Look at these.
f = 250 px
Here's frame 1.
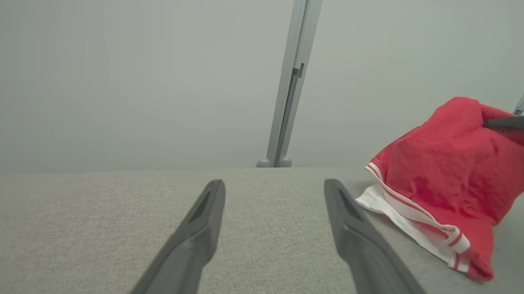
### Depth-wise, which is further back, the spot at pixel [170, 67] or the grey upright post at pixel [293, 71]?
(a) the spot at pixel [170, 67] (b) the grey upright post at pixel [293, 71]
b

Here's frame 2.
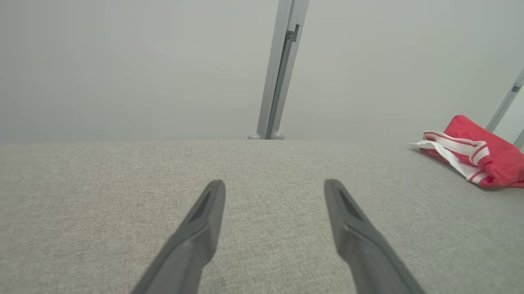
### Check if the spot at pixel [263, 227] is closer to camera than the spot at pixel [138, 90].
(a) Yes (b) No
a

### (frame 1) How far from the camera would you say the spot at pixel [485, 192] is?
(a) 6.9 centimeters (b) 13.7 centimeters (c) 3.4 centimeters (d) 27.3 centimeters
d

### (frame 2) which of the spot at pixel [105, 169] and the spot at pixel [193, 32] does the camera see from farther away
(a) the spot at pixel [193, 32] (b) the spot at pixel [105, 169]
a

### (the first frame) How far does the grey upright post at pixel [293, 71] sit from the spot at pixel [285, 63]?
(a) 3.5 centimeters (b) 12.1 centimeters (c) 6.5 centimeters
a

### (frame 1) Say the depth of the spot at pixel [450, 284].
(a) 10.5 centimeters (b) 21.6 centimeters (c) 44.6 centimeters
b

